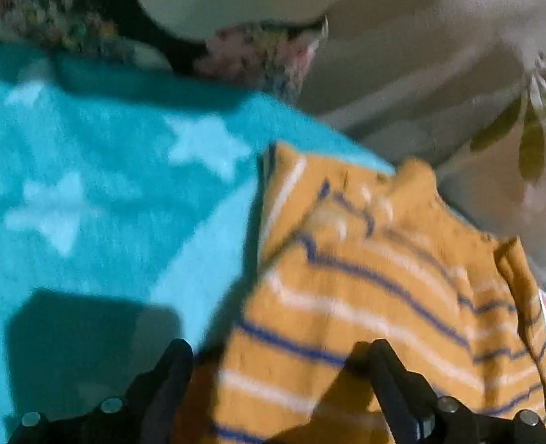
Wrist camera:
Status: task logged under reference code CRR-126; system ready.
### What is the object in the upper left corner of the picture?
A dark floral fabric item

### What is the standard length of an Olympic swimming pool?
An Olympic swimming pool is 50 metres long.

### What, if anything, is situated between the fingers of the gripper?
A yellow-orange cloth with dark blue and white stripes lies between the fingers, although it is not clear whether it is gripped.

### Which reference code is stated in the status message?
The stated reference code is CRR-126.

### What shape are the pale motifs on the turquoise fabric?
The pale motifs are star-shaped.

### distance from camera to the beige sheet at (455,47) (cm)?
approx. 18.8 cm

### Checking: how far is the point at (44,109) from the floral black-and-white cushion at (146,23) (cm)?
approx. 8.4 cm

